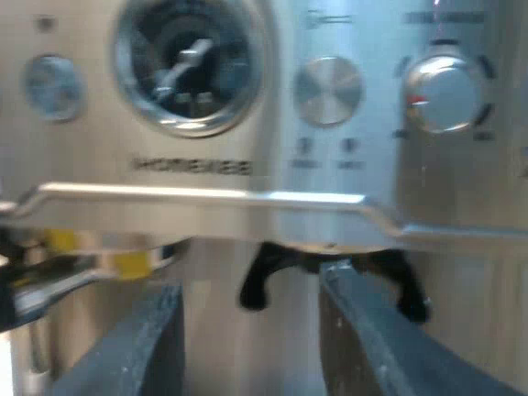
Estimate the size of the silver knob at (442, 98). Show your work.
Real size ≈ 2.1 cm
Edges: (441, 54), (444, 131)
Size in pixels = √((444 - 441)² + (131 - 54)²) = 77 px
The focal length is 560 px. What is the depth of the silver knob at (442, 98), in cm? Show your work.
Depth = focal length · real size / size in pixels = 560 · 2.1 / 77 = 15.3 cm
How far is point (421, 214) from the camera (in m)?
0.169
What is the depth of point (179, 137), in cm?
17.7
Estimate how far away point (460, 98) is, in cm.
15.5
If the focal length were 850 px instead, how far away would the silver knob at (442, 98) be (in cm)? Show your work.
Depth = focal length · real size / size in pixels = 850 · 2.1 / 77 = 23.2 cm
